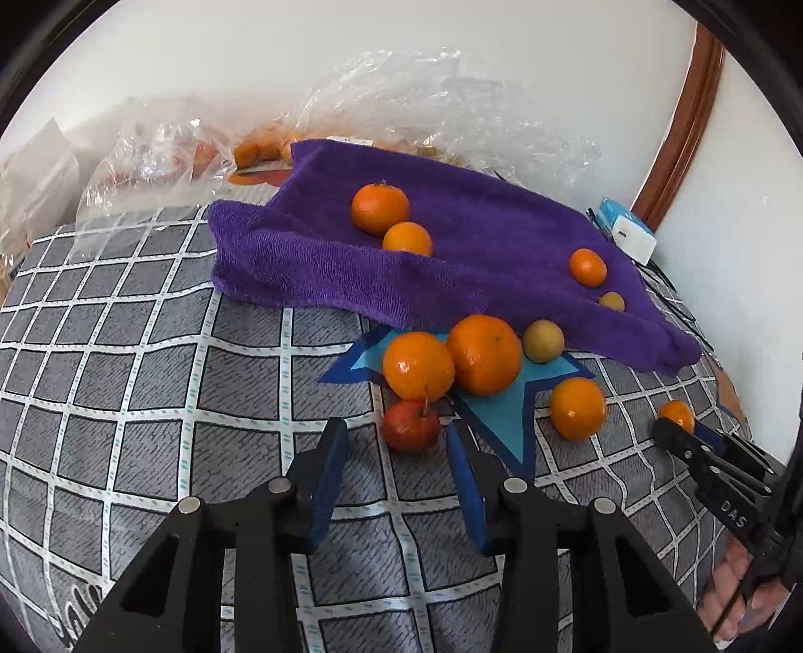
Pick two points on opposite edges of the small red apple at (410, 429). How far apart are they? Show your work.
Real span ≈ 2.1 cm
Opposite edges: (408, 453), (413, 401)
Apparent span = √((413 - 408)² + (453 - 401)²) = 52 px
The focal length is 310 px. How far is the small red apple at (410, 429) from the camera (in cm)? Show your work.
Distance from the camera = focal length × real span / apparent span = 310 × 2.1 / 52 = 12.5 cm
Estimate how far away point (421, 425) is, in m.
0.117
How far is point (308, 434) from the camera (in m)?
0.119
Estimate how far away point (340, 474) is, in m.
0.096
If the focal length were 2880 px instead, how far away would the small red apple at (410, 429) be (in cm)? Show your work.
Distance from the camera = focal length × real span / apparent span = 2880 × 2.1 / 52 = 116.3 cm
